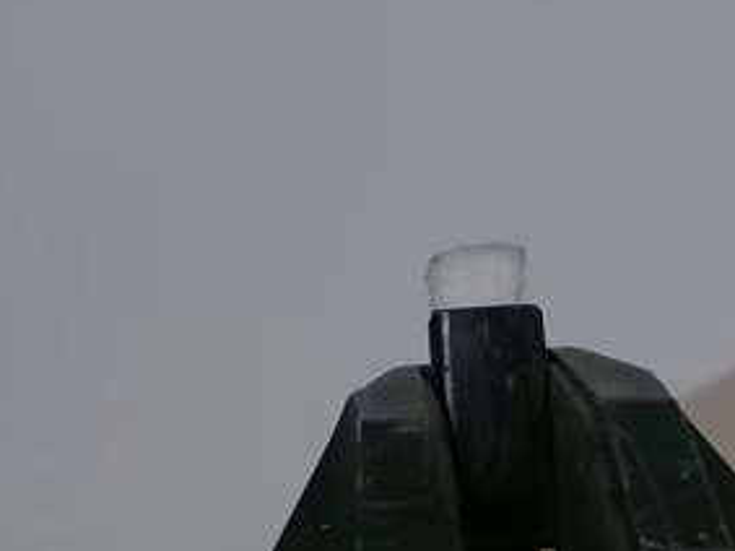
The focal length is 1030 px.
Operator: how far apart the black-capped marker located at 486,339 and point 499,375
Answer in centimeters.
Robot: 0.4 cm.
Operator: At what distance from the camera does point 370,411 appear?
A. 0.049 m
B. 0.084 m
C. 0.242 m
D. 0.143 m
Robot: B
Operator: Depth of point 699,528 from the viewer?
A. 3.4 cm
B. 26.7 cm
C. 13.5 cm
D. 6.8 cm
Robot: D
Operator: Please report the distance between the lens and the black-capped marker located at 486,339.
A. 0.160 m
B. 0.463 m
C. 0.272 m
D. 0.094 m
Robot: D
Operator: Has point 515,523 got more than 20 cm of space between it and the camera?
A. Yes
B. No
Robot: B
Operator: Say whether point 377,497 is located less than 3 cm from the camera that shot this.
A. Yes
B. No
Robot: B
